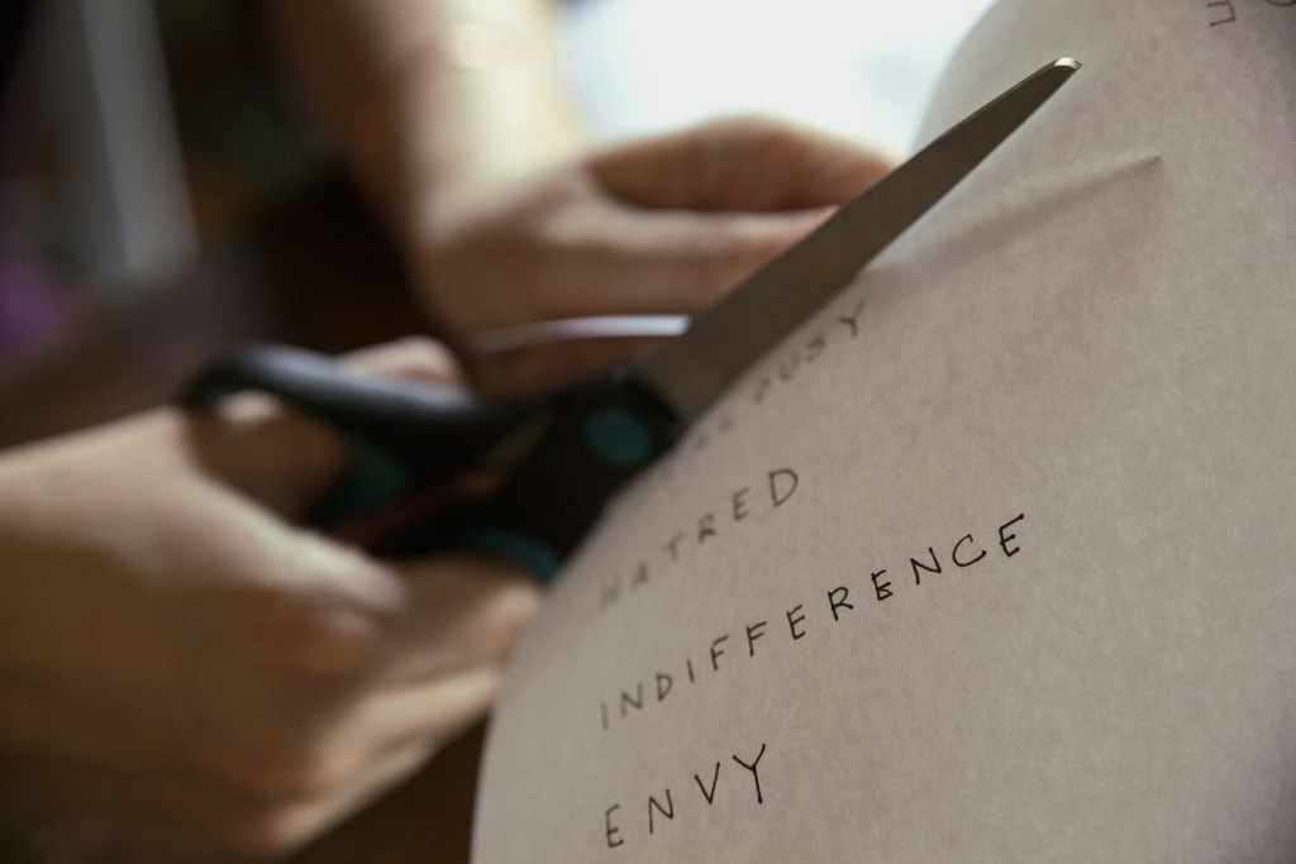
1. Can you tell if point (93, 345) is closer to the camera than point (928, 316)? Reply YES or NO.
NO
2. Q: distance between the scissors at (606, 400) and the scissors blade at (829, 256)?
0.059 meters
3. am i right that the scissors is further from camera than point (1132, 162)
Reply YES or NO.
YES
